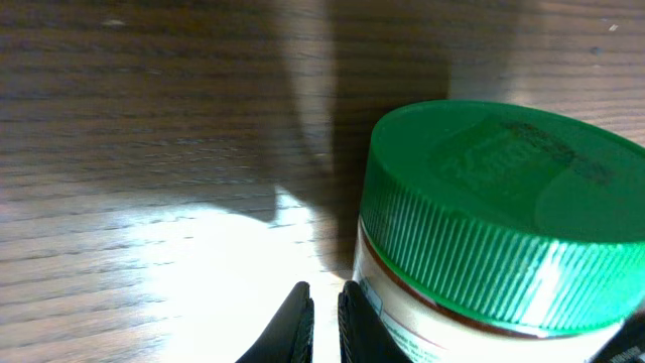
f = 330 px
- lens-to-surface at x=462, y=48 distance (cm): 9.8
- the surface at x=478, y=322 depth (from camera) (cm): 6.2
- the surface at x=33, y=324 vs the surface at x=149, y=33 closest: surface at x=149, y=33
- farther of the surface at x=383, y=304 and the surface at x=271, y=310: surface at x=271, y=310
- range to the surface at x=577, y=328 (cm): 6.1
